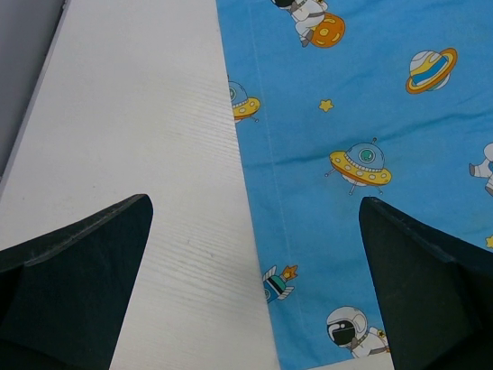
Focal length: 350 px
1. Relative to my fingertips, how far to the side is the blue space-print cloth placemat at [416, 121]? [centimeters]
right 14.0 cm
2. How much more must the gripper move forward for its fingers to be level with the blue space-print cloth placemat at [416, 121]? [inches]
5.9 in
